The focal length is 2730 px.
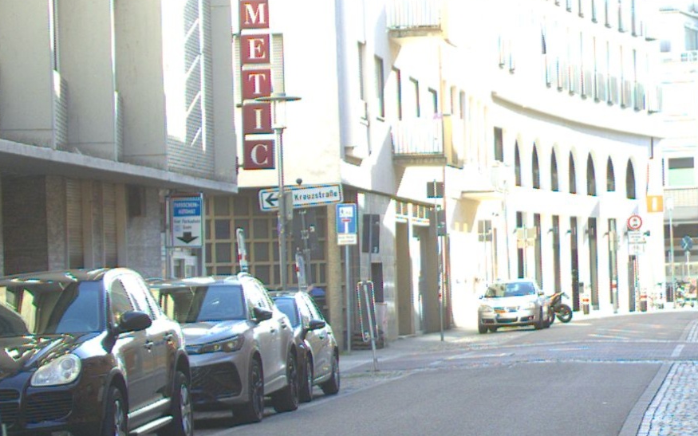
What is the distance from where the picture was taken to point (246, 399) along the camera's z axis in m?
29.3

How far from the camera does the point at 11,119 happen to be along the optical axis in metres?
31.8

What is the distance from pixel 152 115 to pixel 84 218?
393cm

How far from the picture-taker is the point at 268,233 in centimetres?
4981

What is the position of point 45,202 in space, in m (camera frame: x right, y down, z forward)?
(-4.04, -0.21, 36.68)

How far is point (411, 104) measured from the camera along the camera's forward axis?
66.2m

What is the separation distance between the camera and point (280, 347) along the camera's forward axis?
97.3ft

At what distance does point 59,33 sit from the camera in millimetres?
33536

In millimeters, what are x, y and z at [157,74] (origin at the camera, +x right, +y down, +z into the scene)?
(-2820, -2108, 40680)

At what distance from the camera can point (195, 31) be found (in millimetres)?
43240

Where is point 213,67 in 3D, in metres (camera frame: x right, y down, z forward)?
(-2.20, -2.44, 44.77)

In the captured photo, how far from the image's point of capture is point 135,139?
1460 inches

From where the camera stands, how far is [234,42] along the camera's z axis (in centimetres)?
4691
